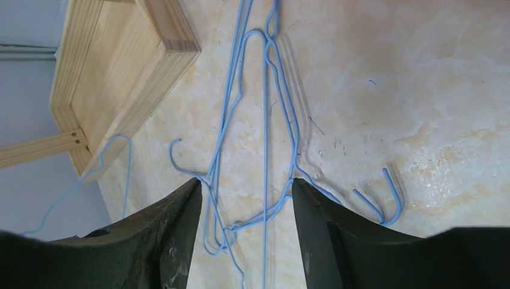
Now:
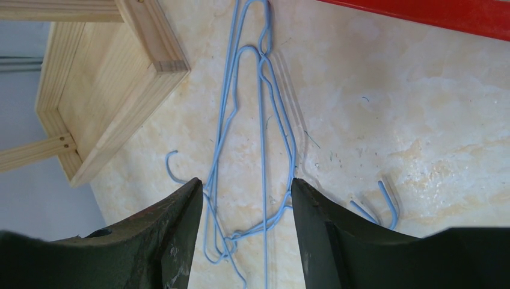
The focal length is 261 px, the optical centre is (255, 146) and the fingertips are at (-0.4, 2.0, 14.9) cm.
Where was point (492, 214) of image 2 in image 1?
[503, 203]
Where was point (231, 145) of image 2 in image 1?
[234, 132]
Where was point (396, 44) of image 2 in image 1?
[405, 24]
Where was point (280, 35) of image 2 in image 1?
[287, 18]
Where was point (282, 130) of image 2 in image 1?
[286, 116]
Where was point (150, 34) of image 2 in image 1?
[160, 15]
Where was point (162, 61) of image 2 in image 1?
[172, 40]
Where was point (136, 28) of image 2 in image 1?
[146, 7]
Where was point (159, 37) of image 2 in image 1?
[169, 16]
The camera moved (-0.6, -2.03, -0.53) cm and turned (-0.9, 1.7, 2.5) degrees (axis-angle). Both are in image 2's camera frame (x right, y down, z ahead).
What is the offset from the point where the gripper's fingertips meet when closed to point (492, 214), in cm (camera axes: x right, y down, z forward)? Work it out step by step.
In image 1: (503, 203)
Lens distortion: small
Without the rotation = (503, 203) rotated by (0.9, -1.7, -2.5) degrees = (490, 187)
Shift in y = 187 - 214 = -27 px
Pixels from centre = 187 - 146 = 41 px
Depth = (focal length * move down - pixels from centre * move ahead) / shift = (261 * (-2.03) - 41 * (-0.53)) / (-27) = (-529.83 - (-21.73)) / (-27) = -508.1 / (-27) = 18.8 cm
Right of the camera ~ 17.3 cm
Down from the camera ~ 4.9 cm
Offset = (right, down, depth) - fingertips = (17.3, 4.9, 18.8) - (-0.4, 2.0, 14.9) = (17.7, 2.9, 3.9) cm
Between the fingers? no
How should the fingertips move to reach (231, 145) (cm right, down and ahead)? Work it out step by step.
In image 1: (234, 132)
Lens distortion: small
Without the rotation = (234, 132) rotated by (0.9, -1.7, -2.5) degrees = (225, 129)
Shift in y = 129 - 145 = -16 px
Pixels from centre = 129 - 146 = -17 px
Depth = (focal length * move down - pixels from centre * move ahead) / shift = (261 * (-2.03) - (-17) * (-0.53)) / (-16) = (-529.83 - 9.01) / (-16) = -538.84 / (-16) = 33.7 cm
Right of the camera = (x - centre x) * depth / focal length = (231 - 255) * 33.7 / 261 = -3.1 cm
Down from the camera = (y - centre y) * depth / focal length = (145 - 146) * 33.7 / 261 = -0.1 cm
Offset = (right, down, depth) - fingertips = (-3.1, -0.1, 33.7) - (-0.4, 2.0, 14.9) = (-2.7, -2.1, 18.8) cm
Between the fingers? no
